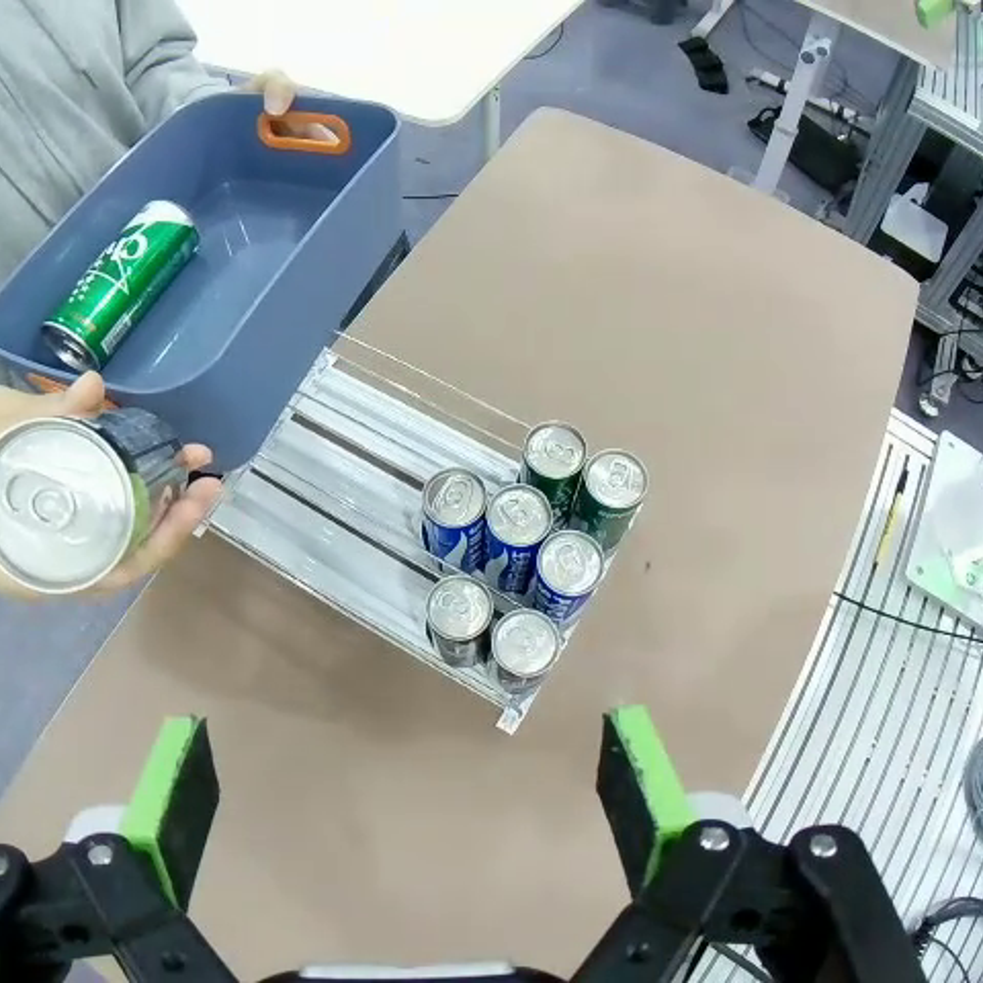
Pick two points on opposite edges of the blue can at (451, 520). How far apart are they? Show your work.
True size ≈ 4.7 cm
Edge pixels: (422, 520), (484, 520)
Size in pixels = 484 - 422 = 62 px
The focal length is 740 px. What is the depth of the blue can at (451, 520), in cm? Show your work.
Depth = focal length * true size / size in pixels = 740 * 4.7 / 62 = 56.1 cm
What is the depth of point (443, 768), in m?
0.622
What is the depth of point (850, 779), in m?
0.699
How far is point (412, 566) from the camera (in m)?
0.694
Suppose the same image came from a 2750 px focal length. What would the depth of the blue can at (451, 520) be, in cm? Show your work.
Depth = focal length * true size / size in pixels = 2750 * 4.7 / 62 = 208.5 cm
